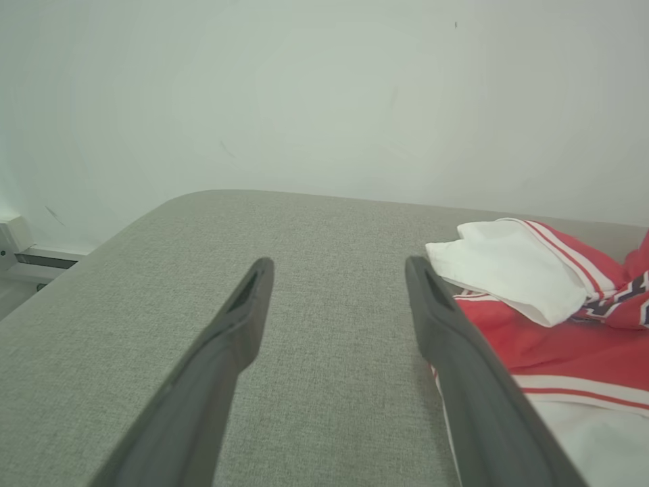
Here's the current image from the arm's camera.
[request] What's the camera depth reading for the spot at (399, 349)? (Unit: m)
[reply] The spot at (399, 349) sits about 0.238 m away.
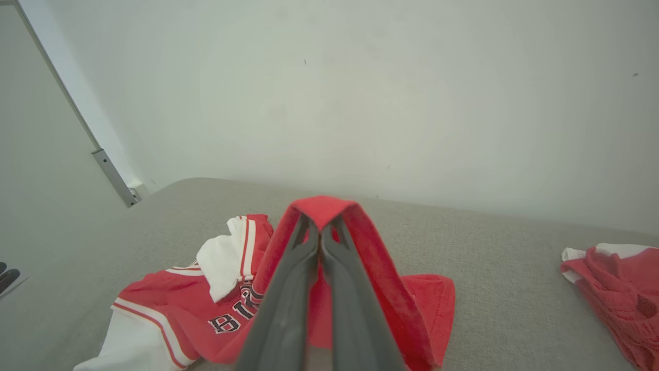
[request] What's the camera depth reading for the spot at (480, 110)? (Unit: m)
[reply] The spot at (480, 110) sits about 0.475 m away.
